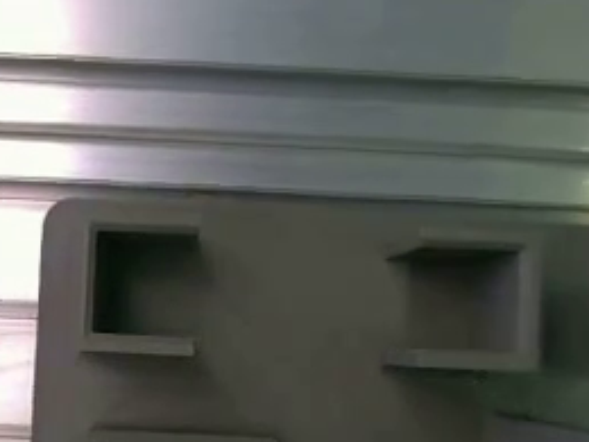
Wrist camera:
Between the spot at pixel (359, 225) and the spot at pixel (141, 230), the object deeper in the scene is the spot at pixel (359, 225).
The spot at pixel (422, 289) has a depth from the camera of 292 mm.
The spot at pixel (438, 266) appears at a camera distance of 292 mm.
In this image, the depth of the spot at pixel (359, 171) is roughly 302 mm.
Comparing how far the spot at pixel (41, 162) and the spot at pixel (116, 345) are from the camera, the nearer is the spot at pixel (116, 345).
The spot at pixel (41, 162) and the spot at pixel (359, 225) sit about 103 mm from each other.
